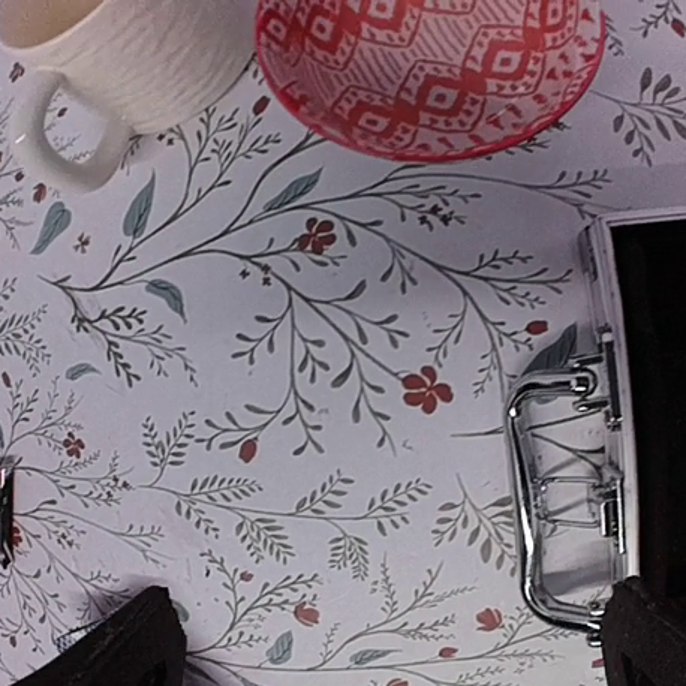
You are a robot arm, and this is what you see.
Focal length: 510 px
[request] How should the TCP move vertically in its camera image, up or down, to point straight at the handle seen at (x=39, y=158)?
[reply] up
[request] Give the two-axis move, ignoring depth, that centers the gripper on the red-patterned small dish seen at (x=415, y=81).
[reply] 1.1 centimeters right; 10.8 centimeters up
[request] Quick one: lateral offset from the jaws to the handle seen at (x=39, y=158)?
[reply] 13.3 centimeters left
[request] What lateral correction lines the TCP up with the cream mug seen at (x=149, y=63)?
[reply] 9.1 centimeters left
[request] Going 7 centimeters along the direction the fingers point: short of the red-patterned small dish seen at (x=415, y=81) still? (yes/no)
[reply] yes
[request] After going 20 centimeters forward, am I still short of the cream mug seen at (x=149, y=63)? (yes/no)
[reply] no
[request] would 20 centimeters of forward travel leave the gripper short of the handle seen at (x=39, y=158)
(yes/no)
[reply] no
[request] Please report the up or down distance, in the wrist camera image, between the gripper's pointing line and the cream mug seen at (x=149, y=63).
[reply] 12.1 centimeters up
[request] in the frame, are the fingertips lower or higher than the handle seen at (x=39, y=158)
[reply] lower
